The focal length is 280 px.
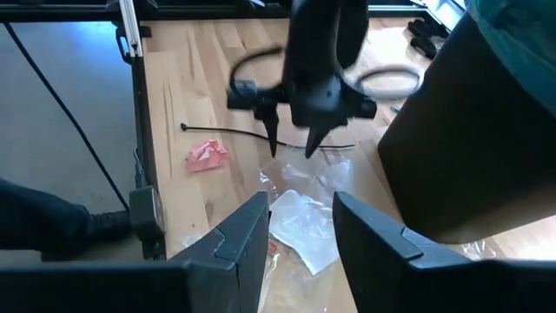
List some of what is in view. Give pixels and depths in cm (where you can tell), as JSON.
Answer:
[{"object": "thin black cable", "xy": [225, 130]}, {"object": "pink scrap", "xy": [207, 156], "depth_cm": 40.3}]

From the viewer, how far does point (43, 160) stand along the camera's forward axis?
1153mm

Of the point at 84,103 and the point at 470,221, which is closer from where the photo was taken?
the point at 470,221

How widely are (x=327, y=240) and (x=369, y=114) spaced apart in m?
0.17

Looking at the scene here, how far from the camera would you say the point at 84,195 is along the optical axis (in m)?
1.10

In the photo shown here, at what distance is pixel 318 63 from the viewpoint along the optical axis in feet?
0.81

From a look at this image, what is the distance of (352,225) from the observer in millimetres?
84

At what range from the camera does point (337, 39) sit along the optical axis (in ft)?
0.76

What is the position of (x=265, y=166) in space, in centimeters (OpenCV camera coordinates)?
(-1.9, 1.4, 41.8)

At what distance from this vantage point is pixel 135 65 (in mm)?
484

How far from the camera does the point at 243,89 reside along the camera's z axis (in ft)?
1.03

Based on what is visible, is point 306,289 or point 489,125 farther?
point 306,289

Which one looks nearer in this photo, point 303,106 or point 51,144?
point 303,106

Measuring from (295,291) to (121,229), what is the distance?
83.9 centimetres

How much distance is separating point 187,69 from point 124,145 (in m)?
0.91

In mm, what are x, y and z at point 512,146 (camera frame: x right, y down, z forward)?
(212, -9, 251)

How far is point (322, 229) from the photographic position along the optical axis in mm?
379

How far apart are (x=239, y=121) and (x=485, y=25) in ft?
1.08
